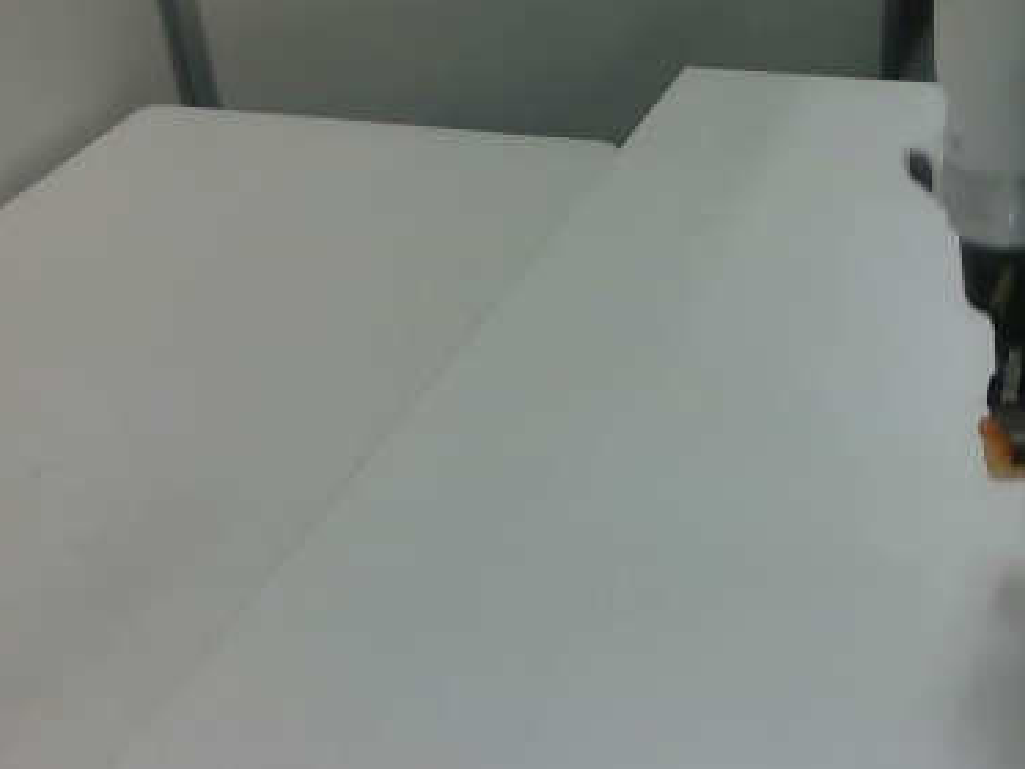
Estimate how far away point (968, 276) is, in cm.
101.0
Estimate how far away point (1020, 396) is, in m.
1.005
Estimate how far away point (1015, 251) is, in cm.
99.7
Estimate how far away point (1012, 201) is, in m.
0.944
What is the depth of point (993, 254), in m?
0.980
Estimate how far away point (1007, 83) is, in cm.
90.0
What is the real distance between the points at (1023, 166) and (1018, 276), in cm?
7.4
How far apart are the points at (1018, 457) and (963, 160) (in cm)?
22.3
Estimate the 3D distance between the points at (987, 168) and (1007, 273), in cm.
7.2
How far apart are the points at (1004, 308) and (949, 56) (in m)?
0.162
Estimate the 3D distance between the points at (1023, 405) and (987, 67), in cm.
21.2
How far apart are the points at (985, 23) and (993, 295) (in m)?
0.174
